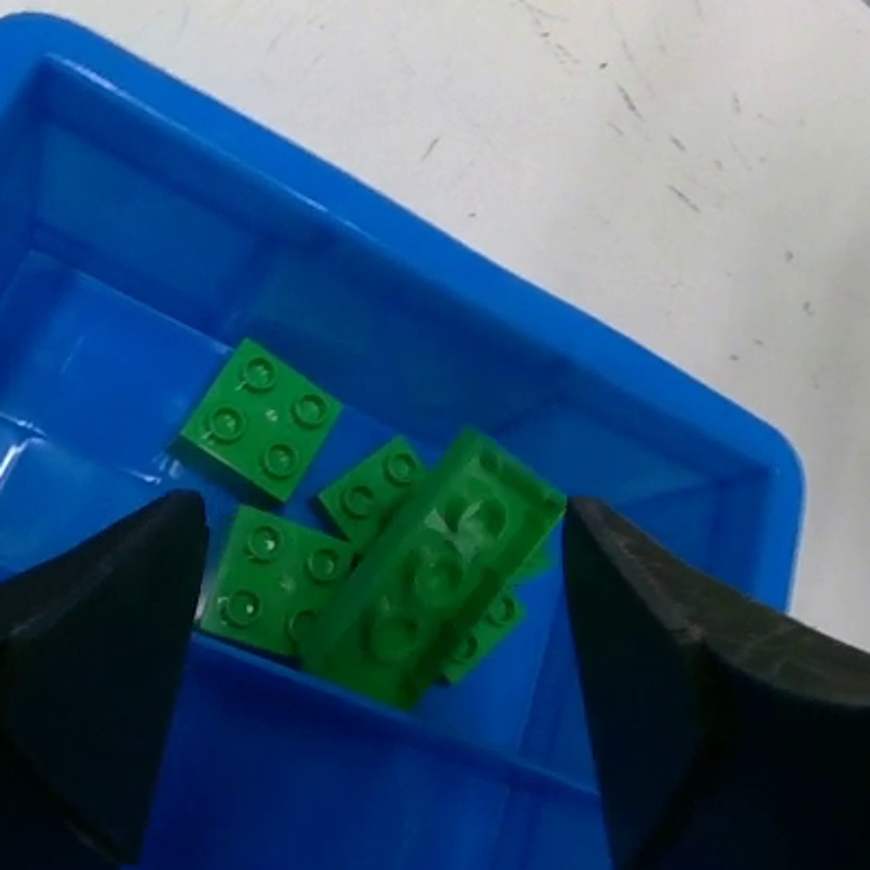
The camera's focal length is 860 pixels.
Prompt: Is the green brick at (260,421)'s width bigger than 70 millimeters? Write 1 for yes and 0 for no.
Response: 0

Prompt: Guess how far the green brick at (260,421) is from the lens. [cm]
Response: About 21.7 centimeters.

